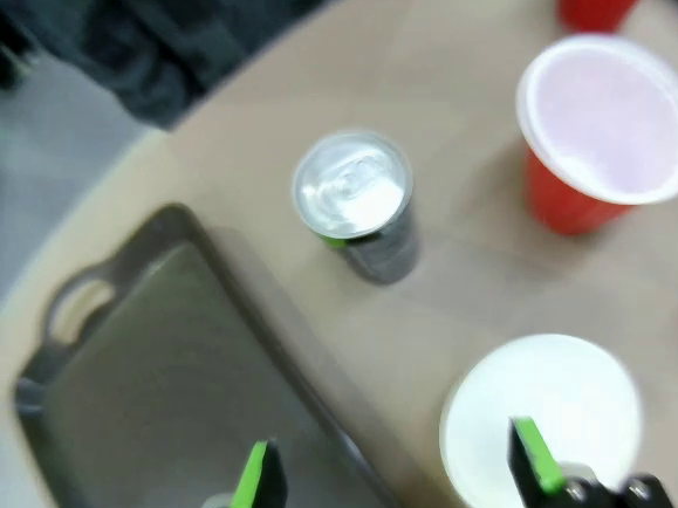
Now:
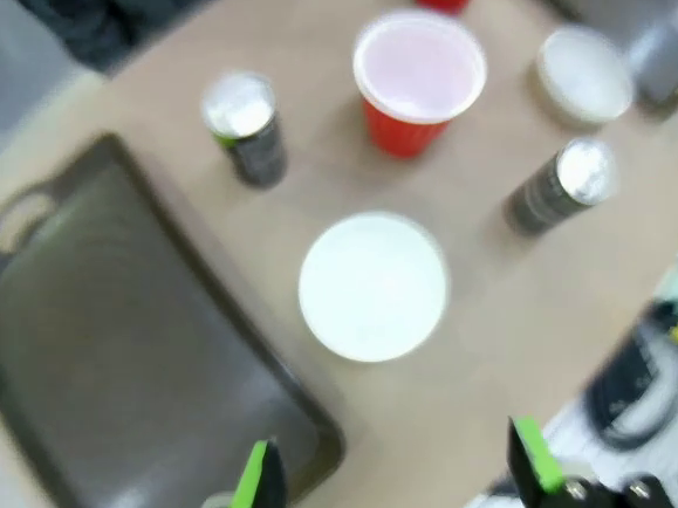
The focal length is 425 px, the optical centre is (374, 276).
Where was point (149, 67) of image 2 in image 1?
[225, 112]
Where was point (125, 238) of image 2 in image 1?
[205, 342]
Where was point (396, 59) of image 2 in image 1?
[581, 102]
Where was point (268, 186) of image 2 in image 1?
[395, 280]
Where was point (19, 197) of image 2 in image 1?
[74, 278]
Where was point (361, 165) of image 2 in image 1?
[519, 246]
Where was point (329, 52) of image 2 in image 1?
[461, 85]
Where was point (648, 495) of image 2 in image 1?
on the gripper
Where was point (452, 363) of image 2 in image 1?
hidden
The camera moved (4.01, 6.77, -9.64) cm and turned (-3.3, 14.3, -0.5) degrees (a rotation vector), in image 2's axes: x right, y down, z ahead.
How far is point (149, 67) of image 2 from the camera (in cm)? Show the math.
Match in image 1: (225, 112)
Lens distortion: too large to triangulate
Depth by eye ≈ 38.3 cm
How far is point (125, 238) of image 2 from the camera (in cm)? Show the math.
Match in image 1: (205, 342)
Lens distortion: too large to triangulate
Depth by eye ≈ 35.6 cm
